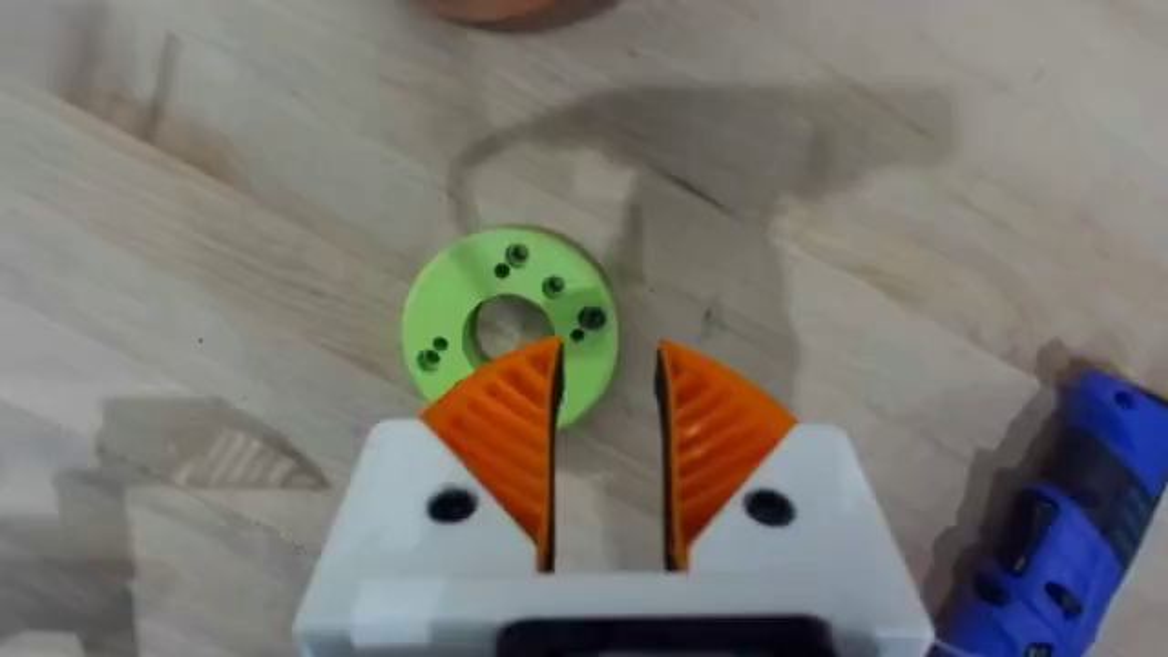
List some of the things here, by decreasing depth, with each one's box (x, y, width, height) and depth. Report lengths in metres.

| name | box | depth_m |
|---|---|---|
| blue tool | [934, 372, 234, 285] | 0.271 |
| green ring | [402, 228, 217, 199] | 0.268 |

